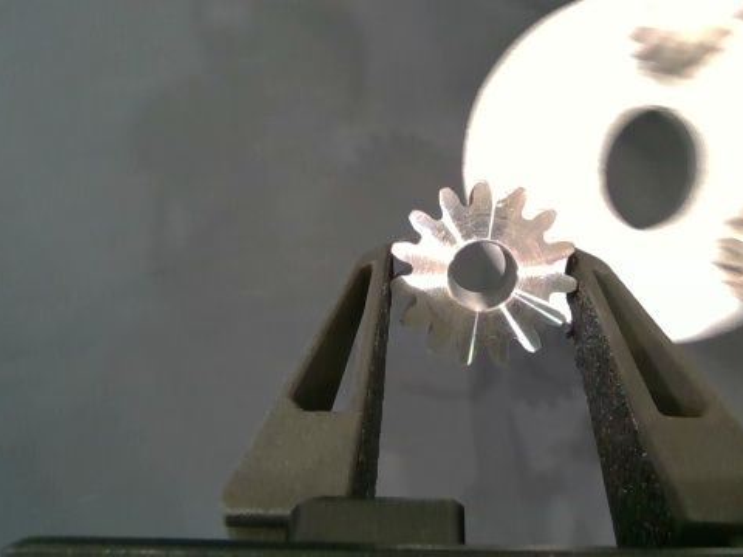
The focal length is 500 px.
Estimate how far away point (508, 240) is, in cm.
11.0
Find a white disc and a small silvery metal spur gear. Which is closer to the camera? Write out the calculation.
White disc: at (565, 90), depth ≈ 19.6 cm
Small silvery metal spur gear: at (472, 316), depth ≈ 11.3 cm
Comparison: 11.3 < 19.6
Answer: small silvery metal spur gear
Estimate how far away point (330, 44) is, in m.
0.203
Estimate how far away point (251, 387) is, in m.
0.214
